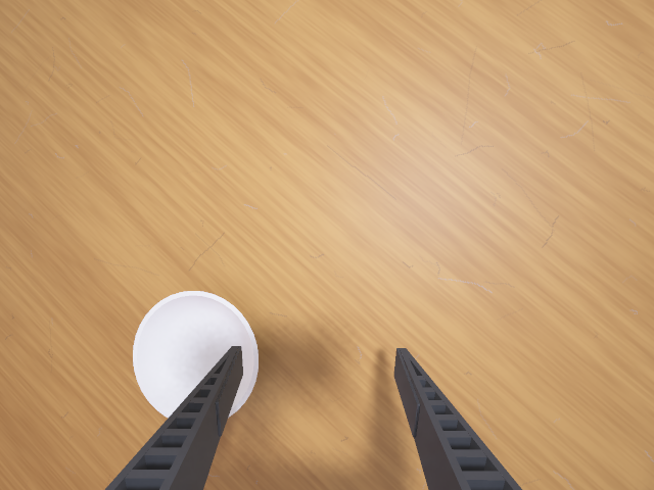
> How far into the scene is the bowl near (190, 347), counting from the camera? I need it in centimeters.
21.2 cm
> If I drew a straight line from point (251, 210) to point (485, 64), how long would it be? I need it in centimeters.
17.4 cm
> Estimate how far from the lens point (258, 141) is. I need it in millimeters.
213 mm
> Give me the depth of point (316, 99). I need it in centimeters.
20.8 cm
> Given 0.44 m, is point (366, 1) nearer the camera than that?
yes
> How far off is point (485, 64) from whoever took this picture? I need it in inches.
7.7 in
